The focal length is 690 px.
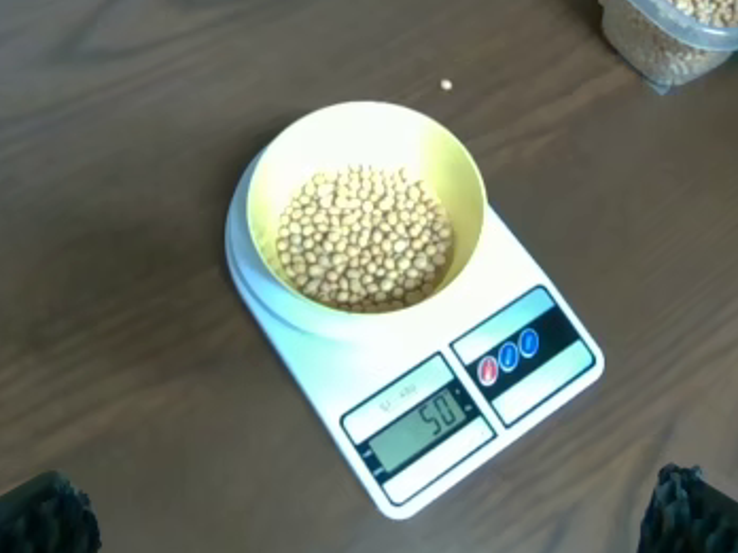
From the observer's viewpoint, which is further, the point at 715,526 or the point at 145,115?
the point at 145,115

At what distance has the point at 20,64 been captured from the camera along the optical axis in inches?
18.52

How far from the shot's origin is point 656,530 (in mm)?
99

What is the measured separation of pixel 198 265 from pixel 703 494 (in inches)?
14.31

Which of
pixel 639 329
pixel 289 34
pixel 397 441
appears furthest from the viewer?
pixel 289 34

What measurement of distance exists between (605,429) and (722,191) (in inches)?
7.35

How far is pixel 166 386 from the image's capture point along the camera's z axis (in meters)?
0.390

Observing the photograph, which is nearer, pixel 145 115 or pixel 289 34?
pixel 145 115

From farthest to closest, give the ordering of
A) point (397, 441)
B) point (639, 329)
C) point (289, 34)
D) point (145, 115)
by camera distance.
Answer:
point (289, 34)
point (145, 115)
point (639, 329)
point (397, 441)

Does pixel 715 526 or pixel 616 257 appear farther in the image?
pixel 616 257

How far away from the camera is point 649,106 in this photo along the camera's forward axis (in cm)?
47.9

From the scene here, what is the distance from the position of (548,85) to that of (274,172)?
22.7 centimetres

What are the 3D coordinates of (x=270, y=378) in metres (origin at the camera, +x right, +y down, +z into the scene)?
(-0.056, 0.058, 0.394)

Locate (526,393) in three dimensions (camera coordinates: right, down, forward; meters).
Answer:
(0.087, 0.064, 0.380)

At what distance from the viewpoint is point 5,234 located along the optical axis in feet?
1.382

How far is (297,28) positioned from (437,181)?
19.0cm

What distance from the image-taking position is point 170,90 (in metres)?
0.467

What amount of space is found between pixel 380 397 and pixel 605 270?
0.549ft

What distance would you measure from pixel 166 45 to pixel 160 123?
6.6cm

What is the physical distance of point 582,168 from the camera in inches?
17.98

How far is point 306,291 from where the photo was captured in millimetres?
360

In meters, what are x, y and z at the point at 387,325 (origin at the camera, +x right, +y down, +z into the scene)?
(0.010, 0.026, 0.366)

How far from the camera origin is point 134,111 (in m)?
0.459
